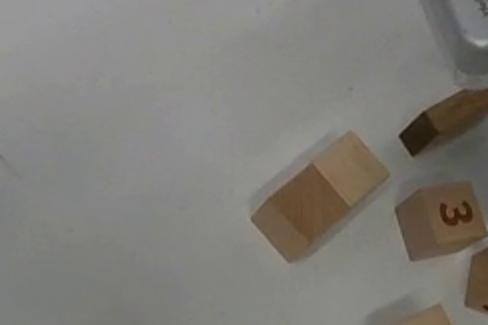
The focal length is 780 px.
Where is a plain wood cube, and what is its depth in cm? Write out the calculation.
Pixel: (305, 208)
Edges: (272, 241), (369, 149)
Apparent span = √((369 - 272)² + (241 - 149)²) = 134 px
True span ≈ 6.5 cm
Depth = focal length · true span / apparent span = 780 · 6.5 / 134 = 37.8 cm
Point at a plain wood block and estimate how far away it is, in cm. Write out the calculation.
Pixel: (443, 218)
Edges: (402, 229), (481, 209)
Apparent span = √((481 - 402)² + (229 - 209)²) = 81 px
True span ≈ 4.0 cm
Depth = focal length · true span / apparent span = 780 · 4.0 / 81 = 38.5 cm
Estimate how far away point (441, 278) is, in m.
0.41
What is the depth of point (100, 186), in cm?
37.5
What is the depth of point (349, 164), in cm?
37.6
